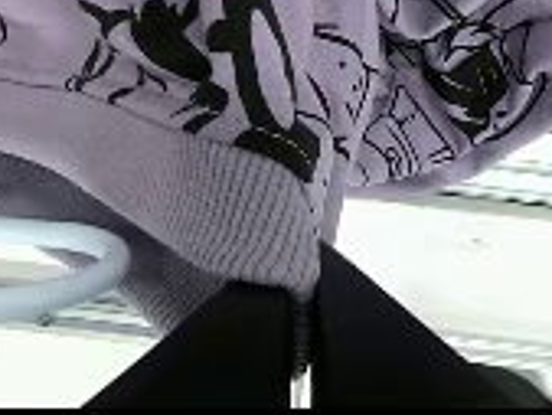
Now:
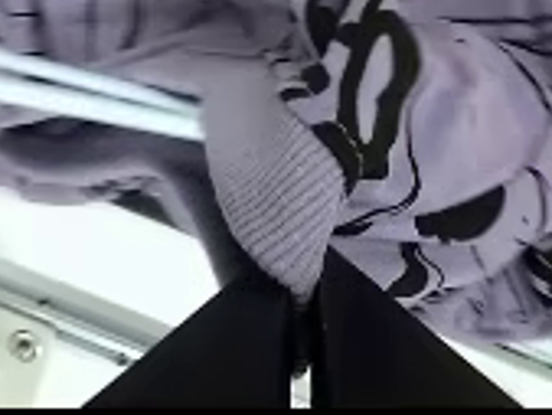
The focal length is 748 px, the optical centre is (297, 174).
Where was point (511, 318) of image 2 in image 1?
[435, 159]
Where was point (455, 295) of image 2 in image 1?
[362, 149]
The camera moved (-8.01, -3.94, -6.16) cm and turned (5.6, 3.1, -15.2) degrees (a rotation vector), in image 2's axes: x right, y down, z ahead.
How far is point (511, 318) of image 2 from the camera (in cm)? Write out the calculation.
Same point in image 1: (435, 159)
Lens distortion: small
Without the rotation = (435, 159) rotated by (-5.6, -3.1, 15.2) degrees = (384, 263)
Parallax in x = 384 - 511 = -127 px
Pixels from centre = 384 - 297 = 87 px
Depth = (focal length * move right - pixels from centre * move ahead) / parallax = (748 * (-8.01) - 87 * (-6.16)) / (-127) = (-5991.48 - (-535.92)) / (-127) = -5455.56 / (-127) = 43.0 cm
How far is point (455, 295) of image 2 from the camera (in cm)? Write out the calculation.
Same point in image 1: (362, 149)
Lens distortion: small
Without the rotation = (362, 149) rotated by (-5.6, -3.1, 15.2) degrees = (317, 234)
Parallax in x = 317 - 455 = -138 px
Pixels from centre = 317 - 297 = 20 px
Depth = (focal length * move right - pixels from centre * move ahead) / parallax = (748 * (-8.01) - 20 * (-6.16)) / (-138) = (-5991.48 - (-123.2)) / (-138) = -5868.28 / (-138) = 42.5 cm
